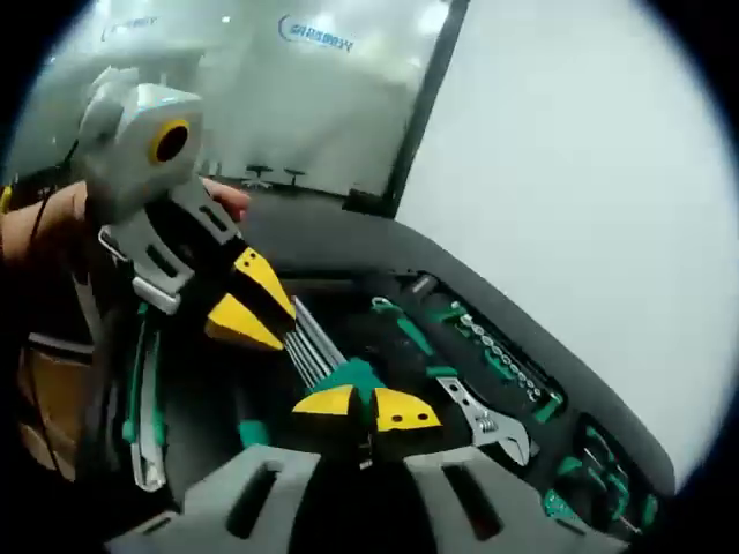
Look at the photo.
(1) distance from camera to the hex keys at x=330, y=365?
Solution: 149 mm.
(2) What's the distance from my viewpoint to the wrench at x=491, y=425?
Solution: 134 mm.
(3) Not the pixel distance, the real one: how far is the wrench at x=491, y=425 from the hex keys at x=330, y=365?
Solution: 123 mm.
(4) Which is at less depth: the surface at x=546, y=176 or the surface at x=307, y=151?
Solution: The surface at x=546, y=176.
(5) At what distance from the camera does the surface at x=318, y=109 appear?
Solution: 617 mm.
(6) Please compute the straight-line distance between the surface at x=472, y=369 and the surface at x=576, y=245.
Solution: 410 mm.
